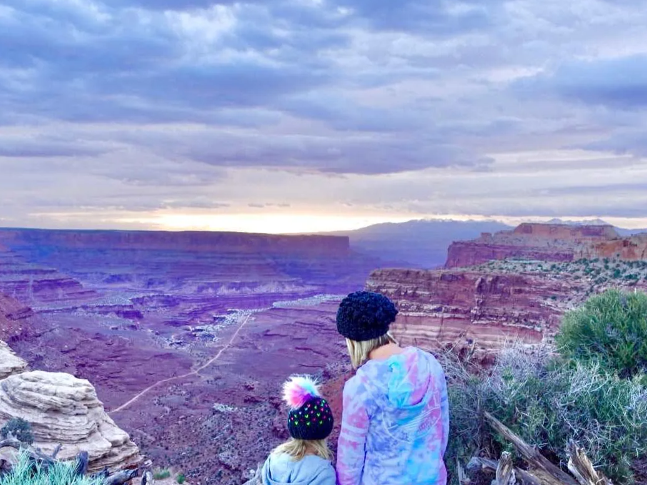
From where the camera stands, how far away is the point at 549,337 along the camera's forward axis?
11183 mm

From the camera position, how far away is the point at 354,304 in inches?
121

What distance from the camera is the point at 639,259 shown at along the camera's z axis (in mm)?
42106

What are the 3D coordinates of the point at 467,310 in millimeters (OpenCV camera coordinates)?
(8771, 4203, 35450)

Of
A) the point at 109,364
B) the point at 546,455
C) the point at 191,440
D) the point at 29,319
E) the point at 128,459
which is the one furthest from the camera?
the point at 29,319

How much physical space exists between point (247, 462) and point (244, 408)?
977cm

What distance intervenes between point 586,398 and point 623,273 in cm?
3083

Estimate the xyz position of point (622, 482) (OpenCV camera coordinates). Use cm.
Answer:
(272, 220, 531)

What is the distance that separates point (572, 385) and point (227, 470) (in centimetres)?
1585

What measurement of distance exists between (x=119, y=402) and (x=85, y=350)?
14.0 m

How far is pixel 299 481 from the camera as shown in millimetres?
2938

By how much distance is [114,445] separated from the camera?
37.1 feet

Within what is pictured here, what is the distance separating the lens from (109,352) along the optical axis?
1717 inches

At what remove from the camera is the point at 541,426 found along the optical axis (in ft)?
18.3

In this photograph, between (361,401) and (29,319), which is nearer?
(361,401)

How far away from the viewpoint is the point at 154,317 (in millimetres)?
70689

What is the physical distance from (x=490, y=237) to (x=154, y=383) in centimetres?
5069

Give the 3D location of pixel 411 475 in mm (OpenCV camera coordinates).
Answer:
(458, 1224, 2976)

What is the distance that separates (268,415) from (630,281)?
62.1 feet

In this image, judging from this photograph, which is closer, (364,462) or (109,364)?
(364,462)

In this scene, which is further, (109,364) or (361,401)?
(109,364)

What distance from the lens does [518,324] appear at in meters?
31.6

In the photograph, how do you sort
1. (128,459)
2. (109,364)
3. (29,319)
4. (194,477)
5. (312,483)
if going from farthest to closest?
(29,319)
(109,364)
(194,477)
(128,459)
(312,483)
